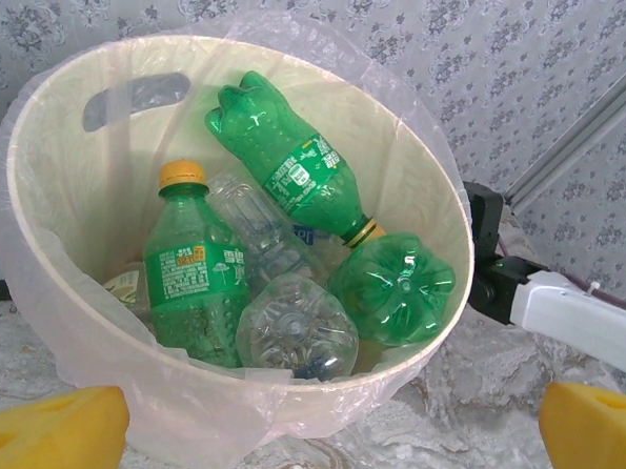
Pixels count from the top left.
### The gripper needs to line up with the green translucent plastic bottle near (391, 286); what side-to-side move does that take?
Close to 3.1 cm right.

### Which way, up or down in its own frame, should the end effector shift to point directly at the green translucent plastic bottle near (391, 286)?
You'd move down.

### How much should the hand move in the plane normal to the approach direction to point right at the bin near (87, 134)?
Shift 15.7 cm left and 2.7 cm up.

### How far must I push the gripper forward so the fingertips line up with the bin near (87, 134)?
Around 20.0 cm to go.

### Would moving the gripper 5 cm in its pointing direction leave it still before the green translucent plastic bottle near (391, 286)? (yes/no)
yes

